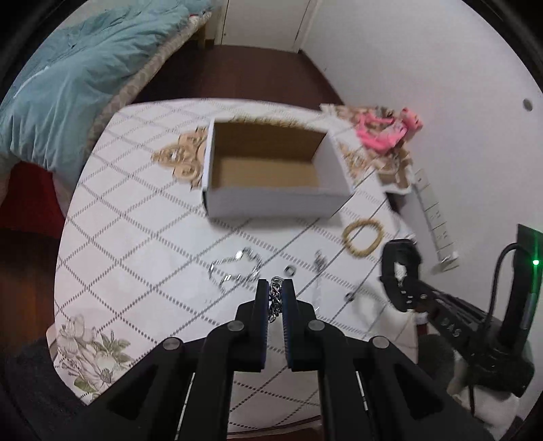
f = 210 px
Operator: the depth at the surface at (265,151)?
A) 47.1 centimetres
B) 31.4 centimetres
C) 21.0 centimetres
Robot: B
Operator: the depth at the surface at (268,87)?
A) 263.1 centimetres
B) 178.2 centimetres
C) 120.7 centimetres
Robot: C
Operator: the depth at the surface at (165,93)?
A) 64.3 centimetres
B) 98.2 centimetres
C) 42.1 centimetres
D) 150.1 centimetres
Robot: B
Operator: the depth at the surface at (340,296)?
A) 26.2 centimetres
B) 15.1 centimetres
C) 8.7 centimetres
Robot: A
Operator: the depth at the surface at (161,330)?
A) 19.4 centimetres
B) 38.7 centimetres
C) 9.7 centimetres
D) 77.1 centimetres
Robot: A
